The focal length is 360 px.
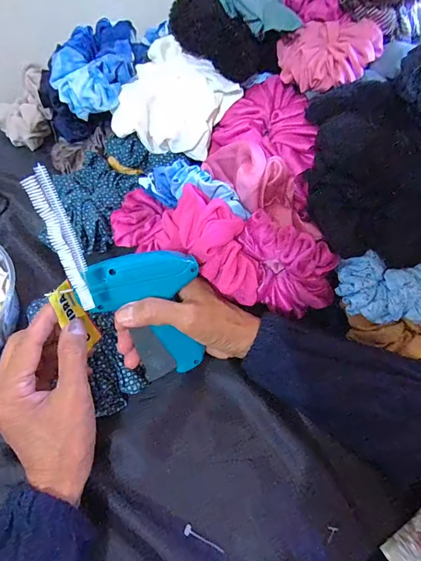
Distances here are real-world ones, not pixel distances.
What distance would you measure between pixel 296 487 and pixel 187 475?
9.3 cm

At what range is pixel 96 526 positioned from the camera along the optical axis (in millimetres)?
272

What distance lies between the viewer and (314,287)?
1.129ft

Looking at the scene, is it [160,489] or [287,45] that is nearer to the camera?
[160,489]

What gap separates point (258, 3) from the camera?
352mm

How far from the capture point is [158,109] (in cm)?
39.6

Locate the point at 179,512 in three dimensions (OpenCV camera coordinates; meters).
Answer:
(-0.025, 0.186, 0.286)

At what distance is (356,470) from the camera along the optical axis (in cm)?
31.2

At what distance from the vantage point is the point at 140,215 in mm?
402

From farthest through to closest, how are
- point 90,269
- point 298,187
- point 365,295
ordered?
point 298,187
point 365,295
point 90,269

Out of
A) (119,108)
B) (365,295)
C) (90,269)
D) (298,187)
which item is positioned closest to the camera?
(90,269)

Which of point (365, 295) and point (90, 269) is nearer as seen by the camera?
point (90, 269)

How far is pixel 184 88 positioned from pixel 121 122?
80 mm

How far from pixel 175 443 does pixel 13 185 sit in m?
0.379

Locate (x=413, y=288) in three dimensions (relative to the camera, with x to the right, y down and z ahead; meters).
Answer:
(0.179, 0.007, 0.315)

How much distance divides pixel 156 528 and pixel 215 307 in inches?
7.01

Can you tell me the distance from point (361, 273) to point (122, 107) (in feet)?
1.028

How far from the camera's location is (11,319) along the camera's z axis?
0.347m

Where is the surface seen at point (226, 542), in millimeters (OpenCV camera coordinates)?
(13, 204, 278)

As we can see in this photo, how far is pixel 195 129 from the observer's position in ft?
1.277

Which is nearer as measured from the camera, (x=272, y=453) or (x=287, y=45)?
(x=272, y=453)

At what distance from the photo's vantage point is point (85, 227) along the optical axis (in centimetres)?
38.6

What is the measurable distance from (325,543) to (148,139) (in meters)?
0.418
